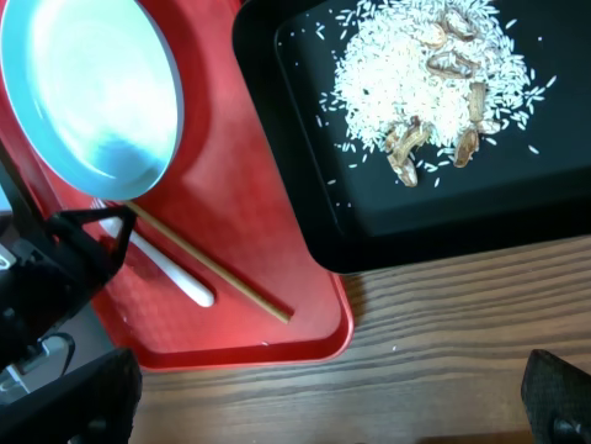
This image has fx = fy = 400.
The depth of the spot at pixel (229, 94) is 31 centimetres.
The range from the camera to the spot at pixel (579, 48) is 21 centimetres.
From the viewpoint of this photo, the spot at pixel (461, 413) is 33 centimetres away.
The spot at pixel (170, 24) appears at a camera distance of 31 centimetres.
